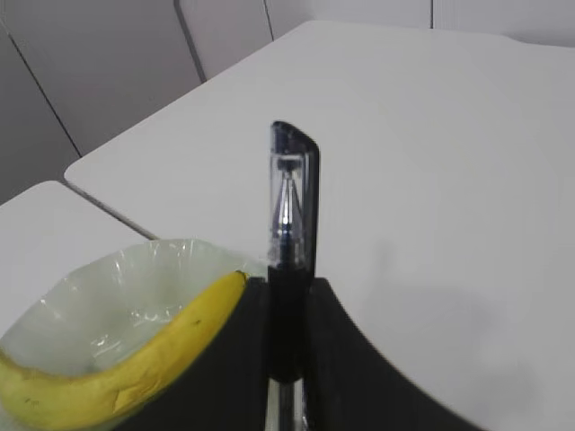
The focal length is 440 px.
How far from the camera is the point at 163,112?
2.504 ft

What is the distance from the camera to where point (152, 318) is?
1.325ft

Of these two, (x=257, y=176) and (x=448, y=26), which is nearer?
(x=257, y=176)

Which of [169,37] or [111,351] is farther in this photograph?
[169,37]

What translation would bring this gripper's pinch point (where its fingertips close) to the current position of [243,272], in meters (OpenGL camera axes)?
(-0.037, -0.037, -0.247)

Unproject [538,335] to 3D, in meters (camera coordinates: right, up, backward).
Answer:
(0.186, -0.103, -0.332)

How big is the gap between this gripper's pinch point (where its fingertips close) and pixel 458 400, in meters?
0.250

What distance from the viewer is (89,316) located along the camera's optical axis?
15.43 inches

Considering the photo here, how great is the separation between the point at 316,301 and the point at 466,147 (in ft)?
1.558

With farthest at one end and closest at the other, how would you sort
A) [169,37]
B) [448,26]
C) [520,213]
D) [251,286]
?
[169,37] → [448,26] → [520,213] → [251,286]

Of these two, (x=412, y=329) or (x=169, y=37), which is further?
(x=169, y=37)

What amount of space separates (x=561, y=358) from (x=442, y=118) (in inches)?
13.44

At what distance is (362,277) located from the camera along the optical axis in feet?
1.332

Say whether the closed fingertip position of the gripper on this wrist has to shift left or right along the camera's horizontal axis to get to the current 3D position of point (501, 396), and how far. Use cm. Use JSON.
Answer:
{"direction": "right", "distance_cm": 14.6}

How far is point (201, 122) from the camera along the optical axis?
70.4cm

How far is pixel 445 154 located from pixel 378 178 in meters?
0.085

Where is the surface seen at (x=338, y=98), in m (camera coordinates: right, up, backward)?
(0.075, 0.153, -0.676)

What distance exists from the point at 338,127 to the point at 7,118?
93.3 cm

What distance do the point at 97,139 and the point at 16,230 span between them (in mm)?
808

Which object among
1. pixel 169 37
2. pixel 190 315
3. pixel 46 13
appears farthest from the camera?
pixel 169 37

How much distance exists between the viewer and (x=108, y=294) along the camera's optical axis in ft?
1.315

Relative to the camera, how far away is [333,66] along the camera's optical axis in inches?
30.18

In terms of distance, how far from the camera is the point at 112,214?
0.568 metres

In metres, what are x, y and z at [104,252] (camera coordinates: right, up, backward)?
(-0.209, -0.062, -0.501)

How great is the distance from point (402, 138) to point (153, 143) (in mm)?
376

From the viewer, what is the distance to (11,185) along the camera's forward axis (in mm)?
1161

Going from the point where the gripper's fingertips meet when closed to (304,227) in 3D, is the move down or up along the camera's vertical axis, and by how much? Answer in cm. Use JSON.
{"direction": "up", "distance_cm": 1.8}
